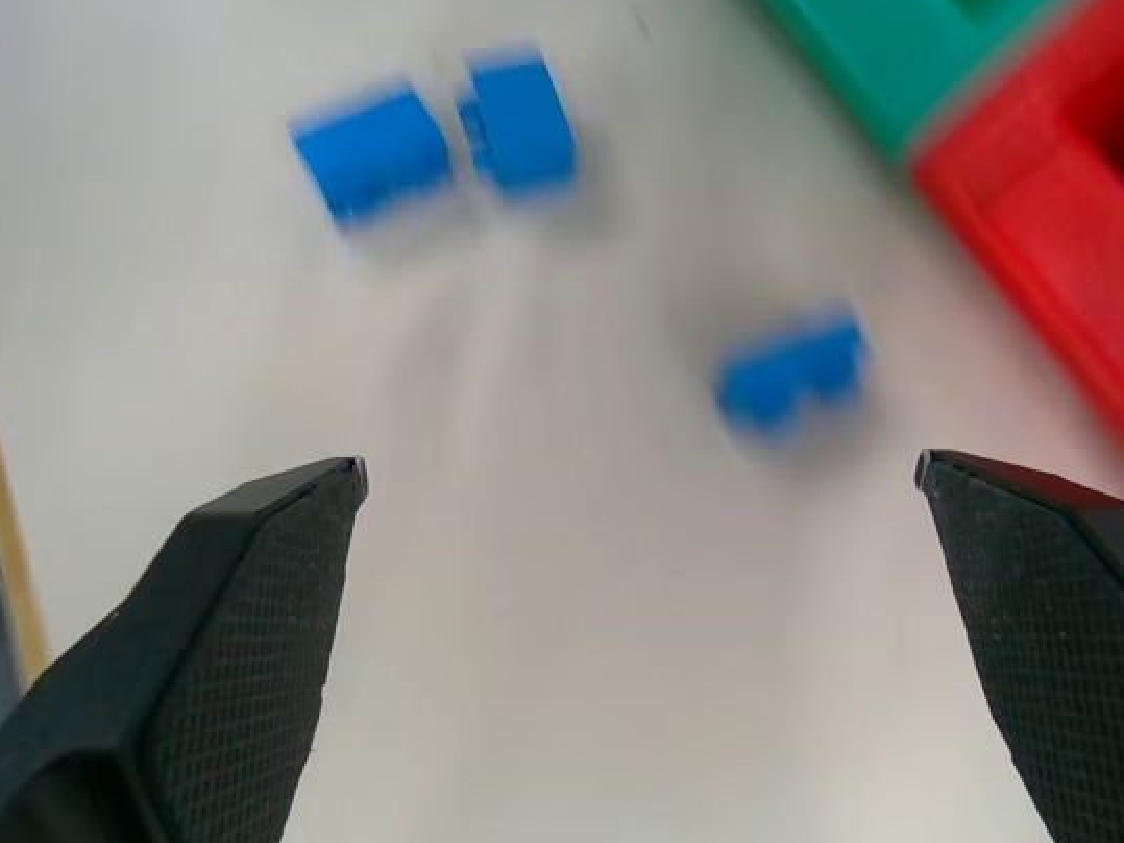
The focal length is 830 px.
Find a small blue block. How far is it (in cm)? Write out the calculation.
Position in the image: (376, 153)
Opposite edges: (315, 179), (437, 124)
Size in pixels = sqrt((437 - 315)^2 + (179 - 124)^2) = 134 px
Physical size: about 3.2 cm
Distance = focal length * physical size / size in pixels = 830 * 3.2 / 134 = 19.8 cm
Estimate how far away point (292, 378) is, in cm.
19.6
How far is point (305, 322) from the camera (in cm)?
20.2
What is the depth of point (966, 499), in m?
0.09
